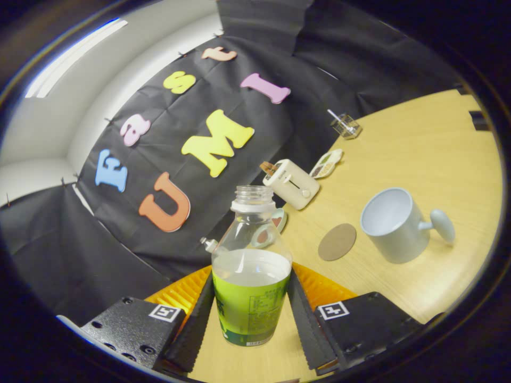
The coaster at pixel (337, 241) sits 11.9 inches from the camera.
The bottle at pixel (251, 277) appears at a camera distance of 3.8 inches.
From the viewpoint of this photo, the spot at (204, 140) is 34.1 inches away.
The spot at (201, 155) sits 34.3 inches from the camera.
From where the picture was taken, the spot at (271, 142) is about 33.1 inches away.
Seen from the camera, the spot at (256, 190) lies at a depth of 4.5 inches.
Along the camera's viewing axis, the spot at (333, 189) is 20.0 inches out.
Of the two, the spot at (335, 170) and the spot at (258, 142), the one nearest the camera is the spot at (335, 170).
